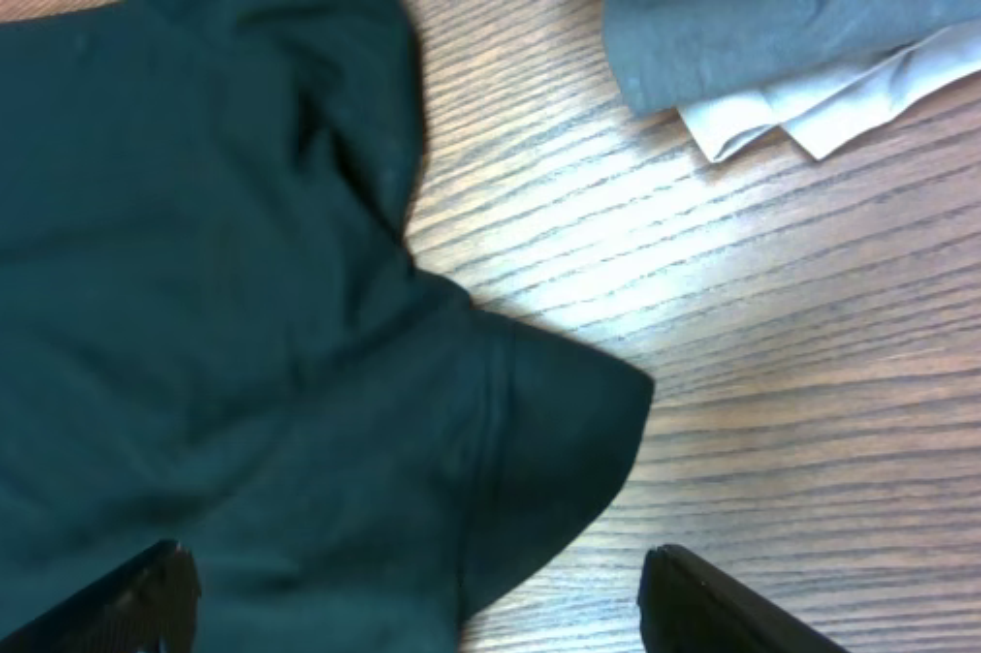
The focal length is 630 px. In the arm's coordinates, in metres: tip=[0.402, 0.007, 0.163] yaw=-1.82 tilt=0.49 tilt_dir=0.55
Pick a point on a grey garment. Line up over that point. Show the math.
Grey garment: at (696, 49)
Going straight down, the gripper lands at: (568, 398)
Error right in the picture ~ 0.040 m
Error up in the picture ~ 0.110 m
Picture right, in the arm's axes = (cos(yaw), sin(yaw)) = (cos(-1.82), sin(-1.82)) = (-0.247, -0.969)
Picture up, in the arm's axes = (-sin(yaw), cos(yaw)) = (0.969, -0.247)
Move = error right * picture right + error up * picture up = 0.040 * (-0.247, -0.969) + 0.110 * (0.969, -0.247) = (0.097, -0.066) m
Goal = tip + move = (0.402, 0.007) + (0.097, -0.066) = (0.499, -0.059) m
Distance to move = sqrt(0.097**2 + (-0.066)**2) = 0.117 m
Already lined up (within 0.02 m)? 0.117 >= 0.02, so no
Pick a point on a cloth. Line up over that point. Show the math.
Cloth: at (115, 175)
Going straight down, the gripper lands at: (568, 398)
Error right in the picture ~ -0.234 m
Error up in the picture ~ 0.101 m
Picture right, in the arm's axes = (cos(yaw), sin(yaw)) = (cos(-1.82), sin(-1.82)) = (-0.247, -0.969)
Picture up, in the arm's axes = (-sin(yaw), cos(yaw)) = (0.969, -0.247)
Move = error right * picture right + error up * picture up = -0.234 * (-0.247, -0.969) + 0.101 * (0.969, -0.247) = (0.156, 0.202) m
Goal = tip + move = (0.402, 0.007) + (0.156, 0.202) = (0.558, 0.209) m
Distance to move = sqrt(0.156**2 + 0.202**2) = 0.255 m
Already lined up (within 0.02 m)? 0.255 >= 0.02, so no
